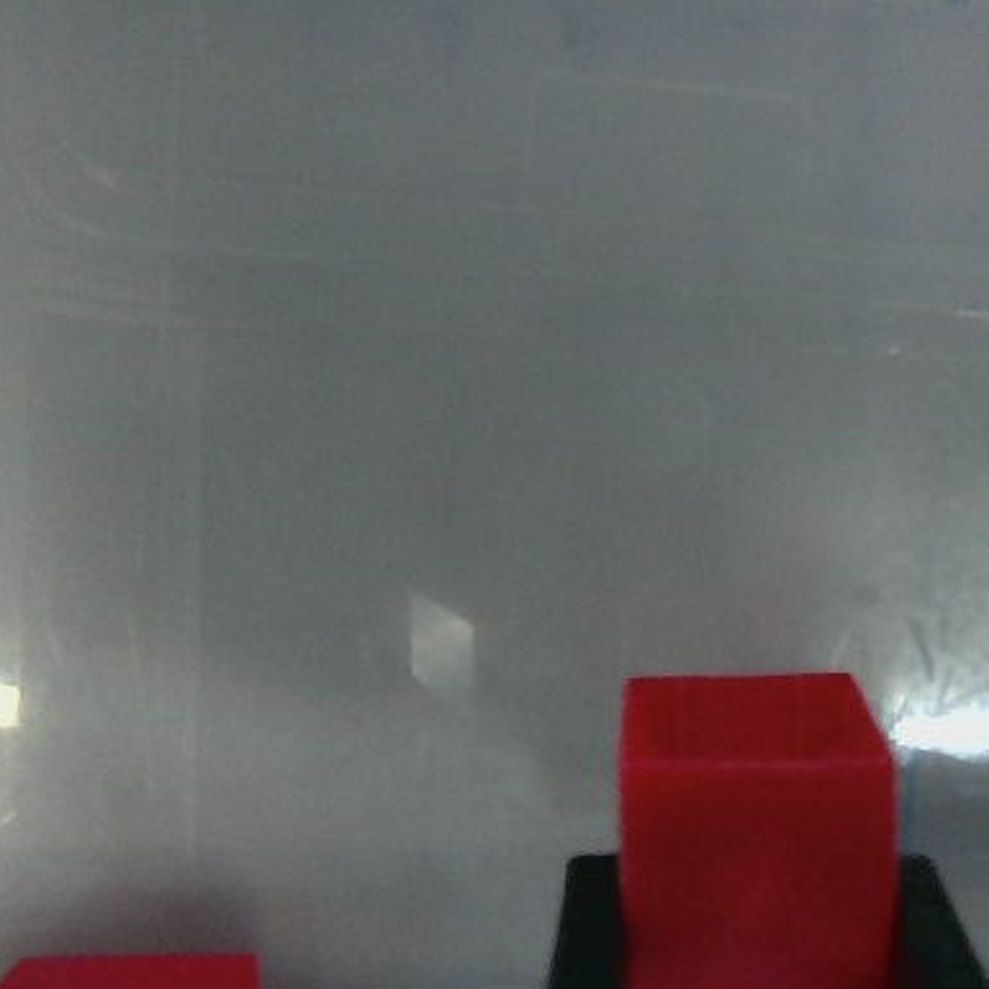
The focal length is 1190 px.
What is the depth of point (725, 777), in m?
0.14
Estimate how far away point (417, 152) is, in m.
0.17
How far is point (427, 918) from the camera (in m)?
0.19
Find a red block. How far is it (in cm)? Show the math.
Position in the image: (756, 864)
Endpoints: (622, 884), (895, 884)
Size in pixels = 895 − 622 = 273 px
Real size ≈ 3.2 cm
Depth = focal length × real size / size in pixels = 1190 × 3.2 / 273 = 13.9 cm
